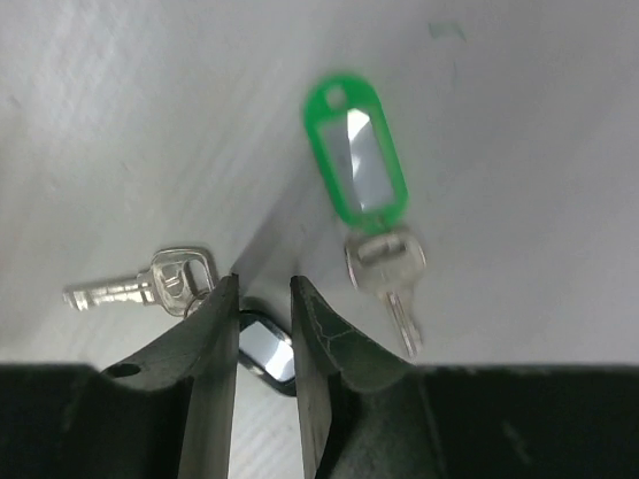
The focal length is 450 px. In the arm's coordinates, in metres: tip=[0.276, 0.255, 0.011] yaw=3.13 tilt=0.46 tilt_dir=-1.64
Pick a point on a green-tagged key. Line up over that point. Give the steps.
Green-tagged key: at (355, 169)
Spot straight below the gripper: (265, 282)
Error right in the image ≈ 0.027 m
Error up in the image ≈ 0.039 m
Image right, in the arm's axes = (cos(yaw), sin(yaw)) = (cos(3.13), sin(3.13)) = (-1.000, 0.012)
Image up, in the arm's axes = (-sin(yaw), cos(yaw)) = (-0.012, -1.000)
Move = error right × image right + error up × image up = 0.027 × (-1.000, 0.012) + 0.039 × (-0.012, -1.000) = (-0.027, -0.039) m
New position = tip + move = (0.276, 0.255) + (-0.027, -0.039) = (0.249, 0.216) m
Distance to move = √((-0.027)² + (-0.039)²) = 0.047 m
Lined up before moving (within 0.02 m)? 0.047 ≥ 0.02, so no
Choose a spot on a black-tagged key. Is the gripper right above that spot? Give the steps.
Black-tagged key: at (185, 276)
Spot straight below the gripper: (265, 282)
Error right in the image ≈ -0.027 m
Error up in the image ≈ 0.003 m
Image right, in the arm's axes = (cos(yaw), sin(yaw)) = (cos(3.13), sin(3.13)) = (-1.000, 0.012)
Image up, in the arm's axes = (-sin(yaw), cos(yaw)) = (-0.012, -1.000)
Move = error right × image right + error up × image up = -0.027 × (-1.000, 0.012) + 0.003 × (-0.012, -1.000) = (0.027, -0.003) m
New position = tip + move = (0.276, 0.255) + (0.027, -0.003) = (0.303, 0.252) m
Distance to move = √(0.027² + (-0.003)²) = 0.027 m
Lined up (within 0.02 m)? 0.027 ≥ 0.02, so no
